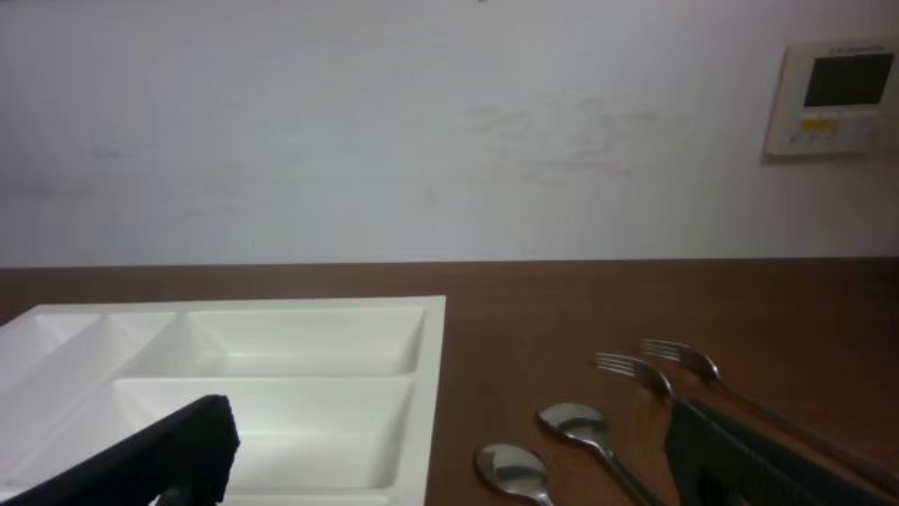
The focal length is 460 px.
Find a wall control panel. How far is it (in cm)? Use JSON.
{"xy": [839, 96], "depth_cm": 51.3}
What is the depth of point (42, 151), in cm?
63.5
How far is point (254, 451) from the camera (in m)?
0.34
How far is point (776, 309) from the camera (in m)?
0.49
